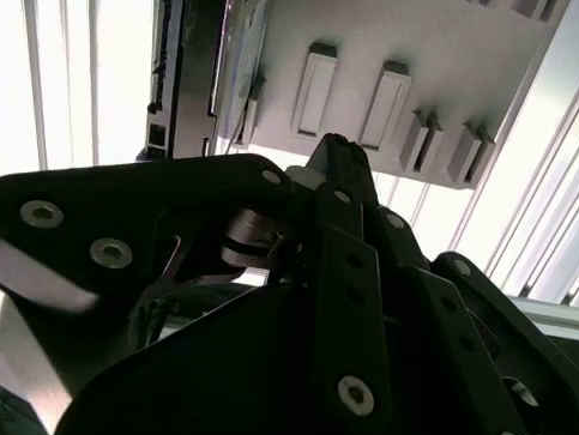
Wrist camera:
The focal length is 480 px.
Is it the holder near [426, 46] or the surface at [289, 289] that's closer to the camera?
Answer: surface at [289, 289]
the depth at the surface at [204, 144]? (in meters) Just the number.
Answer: 0.169
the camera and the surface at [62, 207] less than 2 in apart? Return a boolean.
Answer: false
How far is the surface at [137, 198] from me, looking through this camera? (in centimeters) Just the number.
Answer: 9.0
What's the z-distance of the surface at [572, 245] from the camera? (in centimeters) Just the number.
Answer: 36.8
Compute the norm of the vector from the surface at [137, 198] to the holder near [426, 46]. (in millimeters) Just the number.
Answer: 246
